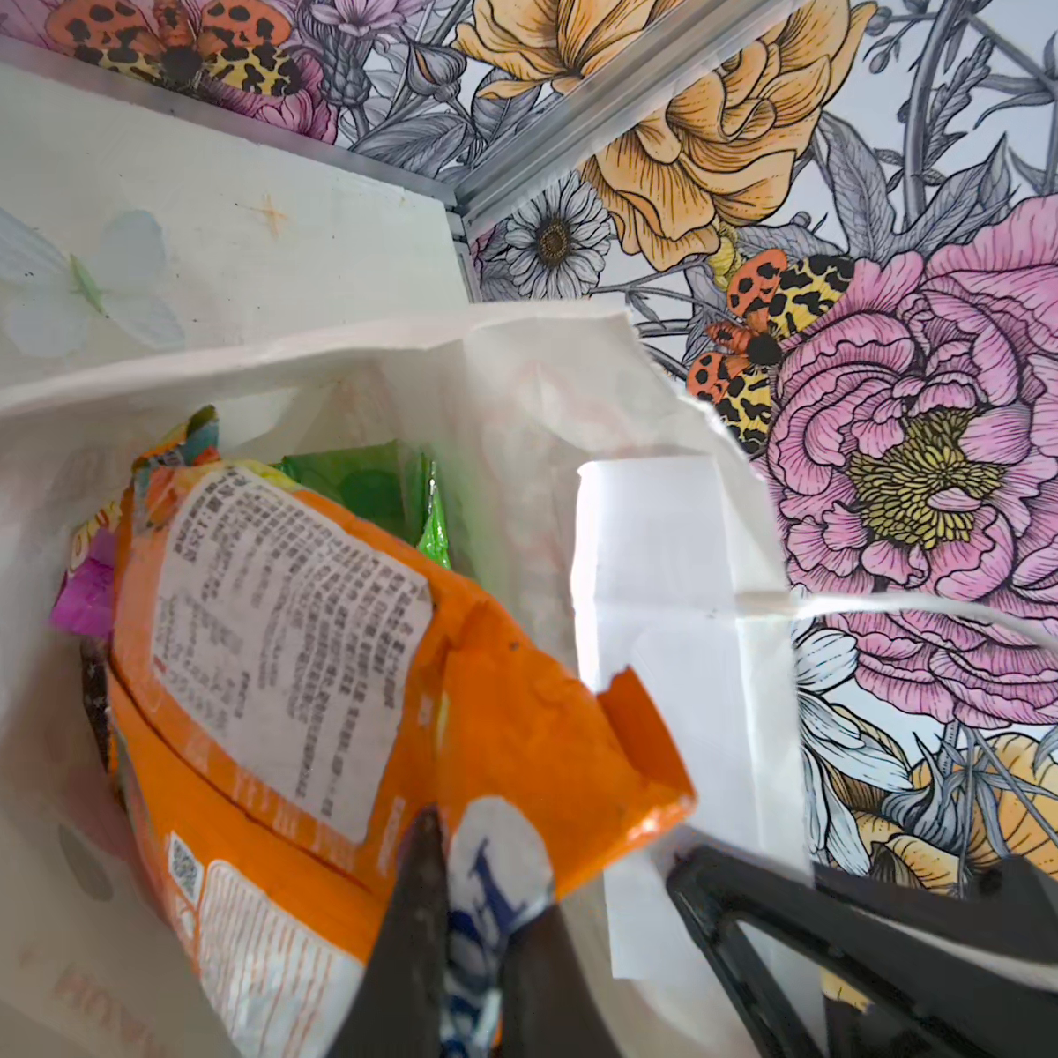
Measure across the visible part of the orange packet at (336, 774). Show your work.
True size ≈ 9.4 cm
Opposite edges: (208, 998), (453, 573)
Apparent size = √((453 - 208)² + (998 - 573)²) = 491 px
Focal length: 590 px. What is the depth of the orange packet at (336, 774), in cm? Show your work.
Depth = focal length × true size / apparent size = 590 × 9.4 / 491 = 11.3 cm
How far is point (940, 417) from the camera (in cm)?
43.2
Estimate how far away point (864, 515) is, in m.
0.473
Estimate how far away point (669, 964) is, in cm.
15.5
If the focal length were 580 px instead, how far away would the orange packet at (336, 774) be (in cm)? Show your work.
Depth = focal length × true size / apparent size = 580 × 9.4 / 491 = 11.1 cm
